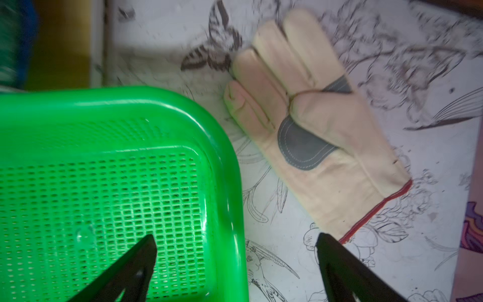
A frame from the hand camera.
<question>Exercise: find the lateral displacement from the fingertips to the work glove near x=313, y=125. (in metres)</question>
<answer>0.088 m right</answer>
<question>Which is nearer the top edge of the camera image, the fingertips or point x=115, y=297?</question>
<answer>The fingertips</answer>
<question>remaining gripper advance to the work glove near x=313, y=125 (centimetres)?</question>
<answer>Around 12.7 cm</answer>
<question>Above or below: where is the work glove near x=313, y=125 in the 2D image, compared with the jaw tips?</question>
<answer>Above</answer>
